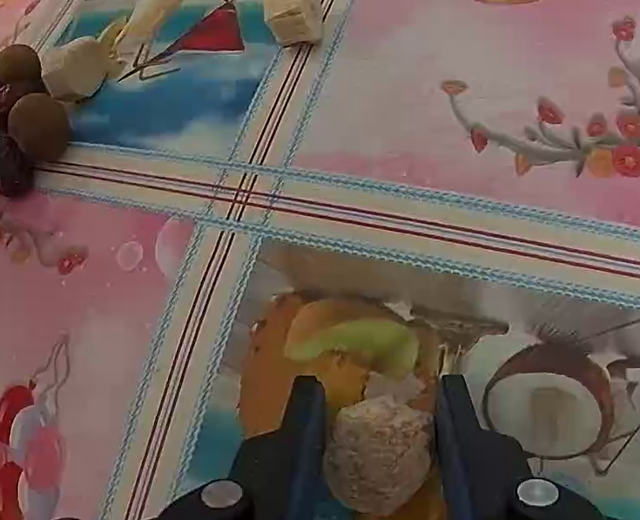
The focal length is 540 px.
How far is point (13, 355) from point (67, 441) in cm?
3.8

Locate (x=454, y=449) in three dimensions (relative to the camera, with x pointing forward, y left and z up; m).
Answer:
(0.090, -0.024, -0.034)

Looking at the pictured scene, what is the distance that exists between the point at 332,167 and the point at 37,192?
112 millimetres

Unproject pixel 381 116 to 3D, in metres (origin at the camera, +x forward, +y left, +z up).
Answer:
(0.161, -0.019, 0.044)

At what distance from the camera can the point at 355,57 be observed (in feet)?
0.566

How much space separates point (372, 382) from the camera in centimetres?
13.0

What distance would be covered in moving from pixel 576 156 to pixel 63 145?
0.176 metres

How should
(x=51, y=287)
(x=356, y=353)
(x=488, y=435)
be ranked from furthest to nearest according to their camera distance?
(x=51, y=287) → (x=356, y=353) → (x=488, y=435)

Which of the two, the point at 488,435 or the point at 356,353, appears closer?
the point at 488,435

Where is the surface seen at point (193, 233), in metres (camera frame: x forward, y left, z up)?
(0.158, 0.038, 0.008)

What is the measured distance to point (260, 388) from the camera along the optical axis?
0.135 meters

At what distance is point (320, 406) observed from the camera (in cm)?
11.2

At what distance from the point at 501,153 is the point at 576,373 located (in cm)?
6.6

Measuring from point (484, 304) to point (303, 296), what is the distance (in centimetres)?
4.7

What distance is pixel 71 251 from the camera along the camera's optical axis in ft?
0.545

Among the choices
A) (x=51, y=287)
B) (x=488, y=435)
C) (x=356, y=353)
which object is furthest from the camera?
(x=51, y=287)

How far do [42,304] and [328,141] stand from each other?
4.21 inches

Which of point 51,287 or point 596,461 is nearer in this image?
point 596,461

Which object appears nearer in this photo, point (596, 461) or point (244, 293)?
point (596, 461)

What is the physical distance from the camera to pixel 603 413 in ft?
0.374

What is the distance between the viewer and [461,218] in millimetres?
142

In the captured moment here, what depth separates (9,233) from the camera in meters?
0.177

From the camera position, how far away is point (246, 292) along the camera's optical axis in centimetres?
14.7
